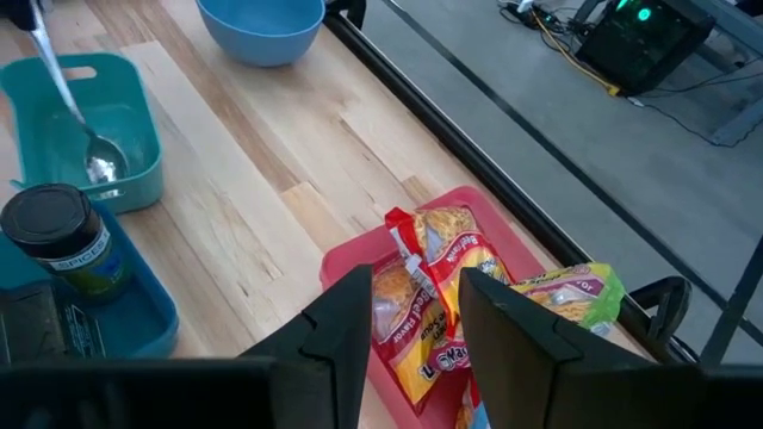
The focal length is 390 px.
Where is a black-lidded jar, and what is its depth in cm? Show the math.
Location: (51, 224)
Opposite edges: (46, 270), (92, 210)
Apparent size = sqrt((92 - 46)^2 + (270 - 210)^2) = 76 px
Physical size: about 4.8 cm
Depth = focal length * physical size / apparent size = 390 * 4.8 / 76 = 24.6 cm
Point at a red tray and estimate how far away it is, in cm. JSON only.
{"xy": [370, 248], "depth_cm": 33.8}
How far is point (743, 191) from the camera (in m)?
2.25
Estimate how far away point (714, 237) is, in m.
1.96
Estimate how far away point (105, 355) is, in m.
0.29
